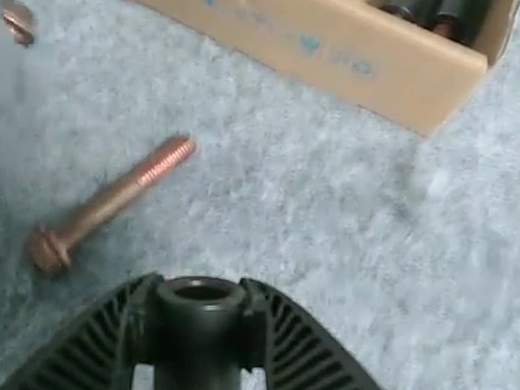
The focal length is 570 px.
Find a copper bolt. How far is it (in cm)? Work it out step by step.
Pixel: (52, 247)
Edge pixels: (34, 264), (174, 136)
Size in the image = √((174 − 34)² + (264 − 136)²) = 190 px
Physical size ≈ 7.2 cm
Depth = focal length × physical size ÷ size in the image = 570 × 7.2 ÷ 190 = 21.6 cm
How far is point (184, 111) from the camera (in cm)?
23.7
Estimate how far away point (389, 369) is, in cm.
20.0
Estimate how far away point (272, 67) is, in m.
0.249
